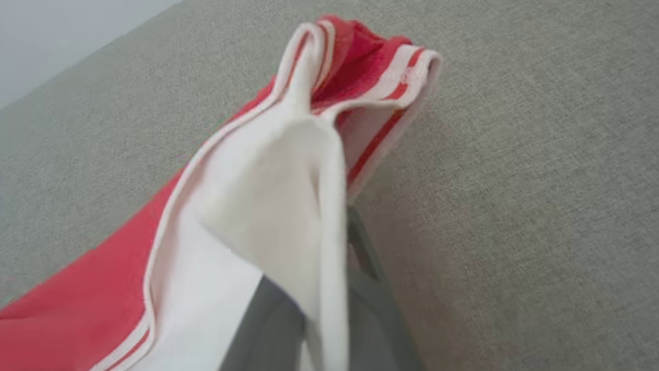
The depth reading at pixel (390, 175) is 0.17 metres.
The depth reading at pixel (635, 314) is 0.12 metres.
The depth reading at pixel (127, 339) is 0.17 metres.
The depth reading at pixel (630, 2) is 0.18 metres.
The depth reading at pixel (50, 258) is 0.22 metres.
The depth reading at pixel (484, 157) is 0.16 metres.
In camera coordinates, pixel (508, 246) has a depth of 0.14 metres.
